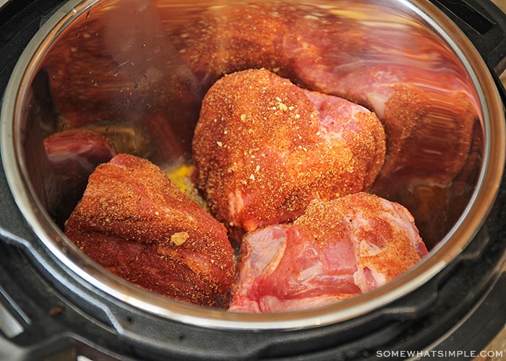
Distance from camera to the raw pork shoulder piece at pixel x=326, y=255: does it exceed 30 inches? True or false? False.
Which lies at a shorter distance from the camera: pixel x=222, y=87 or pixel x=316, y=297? Pixel x=316, y=297.
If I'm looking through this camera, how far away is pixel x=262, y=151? 17.1 inches.
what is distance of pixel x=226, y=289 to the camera 15.9 inches.
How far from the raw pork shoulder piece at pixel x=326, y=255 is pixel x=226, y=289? 2.1 inches.
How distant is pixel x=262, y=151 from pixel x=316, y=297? 3.7 inches.
